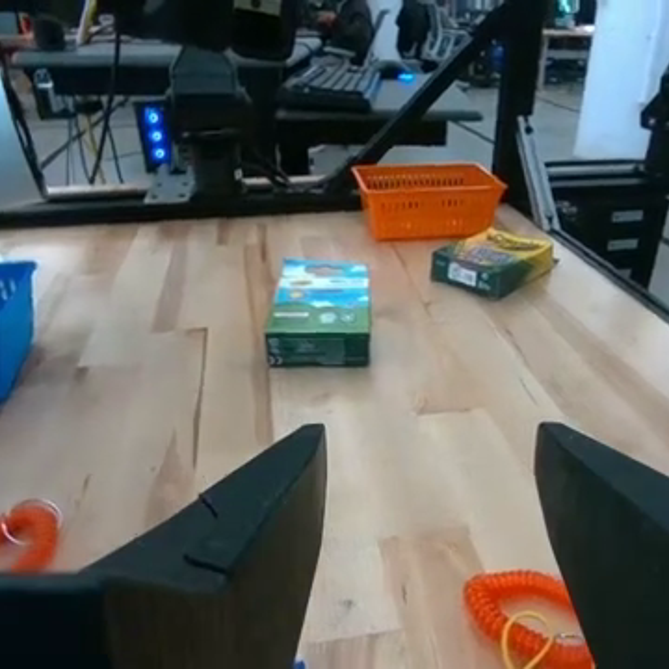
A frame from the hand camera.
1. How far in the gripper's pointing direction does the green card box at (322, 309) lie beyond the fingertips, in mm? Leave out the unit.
327
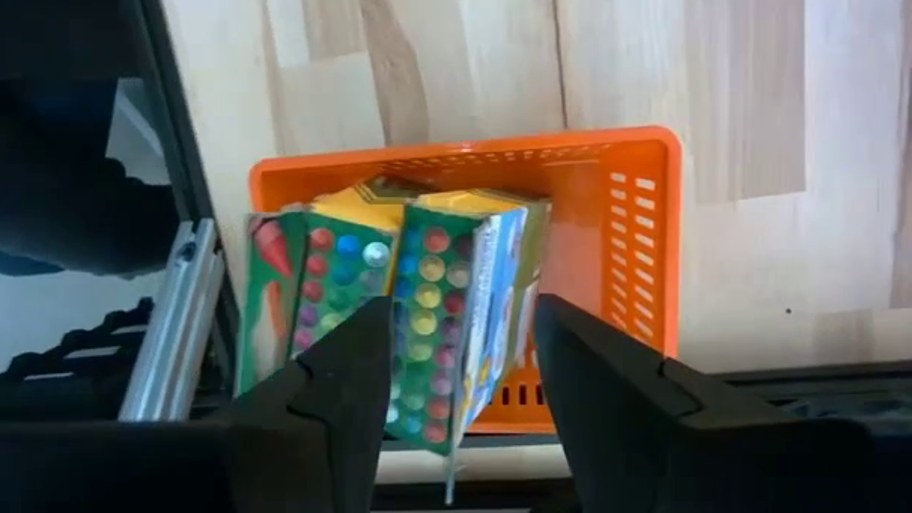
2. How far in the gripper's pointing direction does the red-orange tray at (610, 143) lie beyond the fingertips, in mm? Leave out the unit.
73
